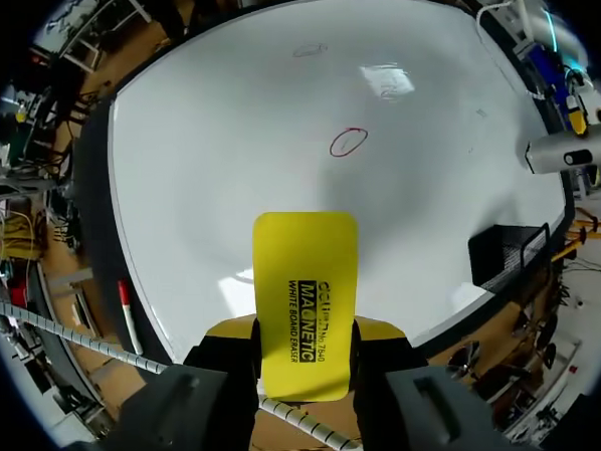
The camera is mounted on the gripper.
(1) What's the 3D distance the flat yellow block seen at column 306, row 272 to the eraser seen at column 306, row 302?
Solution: 13 mm
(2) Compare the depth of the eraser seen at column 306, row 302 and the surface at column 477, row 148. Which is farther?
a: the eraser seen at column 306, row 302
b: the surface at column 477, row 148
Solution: b: the surface at column 477, row 148
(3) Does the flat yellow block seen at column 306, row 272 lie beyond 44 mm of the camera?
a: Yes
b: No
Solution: a: Yes
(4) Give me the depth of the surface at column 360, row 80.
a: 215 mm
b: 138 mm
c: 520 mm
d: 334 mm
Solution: a: 215 mm
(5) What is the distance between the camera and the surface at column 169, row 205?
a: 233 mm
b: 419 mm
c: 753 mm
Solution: a: 233 mm
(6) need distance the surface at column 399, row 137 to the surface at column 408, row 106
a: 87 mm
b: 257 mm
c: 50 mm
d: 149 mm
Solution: c: 50 mm
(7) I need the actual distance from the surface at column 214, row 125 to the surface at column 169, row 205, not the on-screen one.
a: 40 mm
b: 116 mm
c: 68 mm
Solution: b: 116 mm
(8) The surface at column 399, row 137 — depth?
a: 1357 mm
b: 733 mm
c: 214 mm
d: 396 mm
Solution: c: 214 mm
